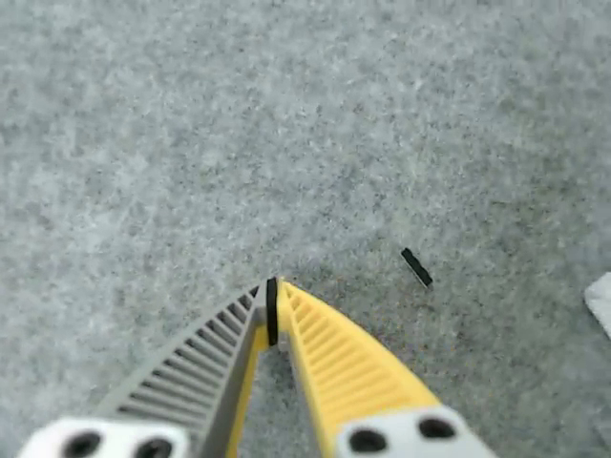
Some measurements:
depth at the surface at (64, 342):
0.130 m.
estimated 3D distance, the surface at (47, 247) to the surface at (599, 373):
0.173 m.
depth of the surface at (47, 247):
0.132 m.
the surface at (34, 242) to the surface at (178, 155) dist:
0.051 m.
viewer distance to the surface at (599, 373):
0.133 m.
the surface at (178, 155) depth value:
0.135 m.
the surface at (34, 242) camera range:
0.132 m.
